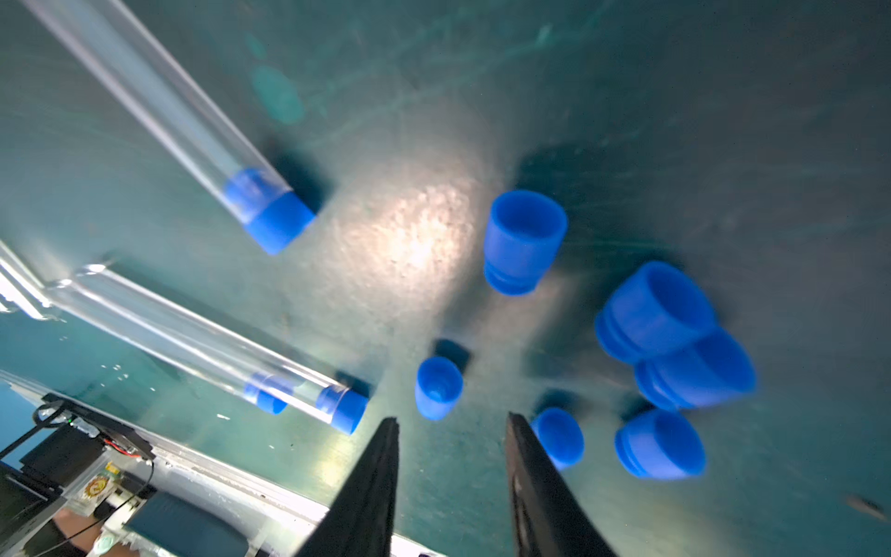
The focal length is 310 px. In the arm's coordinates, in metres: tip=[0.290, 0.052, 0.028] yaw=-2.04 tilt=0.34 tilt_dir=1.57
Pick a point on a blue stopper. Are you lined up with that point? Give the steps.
Blue stopper: at (527, 227)
Spot straight below the gripper: (457, 405)
Error right in the image ≈ 0.013 m
Error up in the image ≈ 0.068 m
Image right, in the arm's axes = (cos(yaw), sin(yaw)) = (cos(-2.04), sin(-2.04)) = (-0.452, -0.892)
Image up, in the arm's axes = (-sin(yaw), cos(yaw)) = (0.892, -0.452)
Move = error right × image right + error up × image up = 0.013 × (-0.452, -0.892) + 0.068 × (0.892, -0.452) = (0.055, -0.042) m
New position = tip + move = (0.290, 0.052) + (0.055, -0.042) = (0.345, 0.010) m
Length of the move = √(0.055² + (-0.042)²) = 0.069 m
Lined up (within 0.02 m)? 0.069 ≥ 0.02, so no
